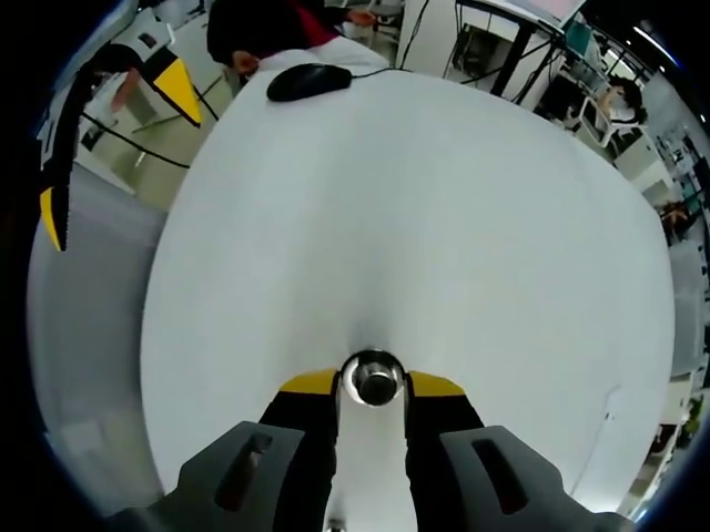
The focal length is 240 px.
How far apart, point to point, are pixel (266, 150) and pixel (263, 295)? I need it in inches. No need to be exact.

~6 in

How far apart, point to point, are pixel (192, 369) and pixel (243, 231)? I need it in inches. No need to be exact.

~5 in

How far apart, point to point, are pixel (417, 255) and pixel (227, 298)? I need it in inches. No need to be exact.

~6 in

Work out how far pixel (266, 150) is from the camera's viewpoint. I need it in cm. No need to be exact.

Looks like 21 cm.

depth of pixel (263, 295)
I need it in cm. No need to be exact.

The depth is 17 cm.

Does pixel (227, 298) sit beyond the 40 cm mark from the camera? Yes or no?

no

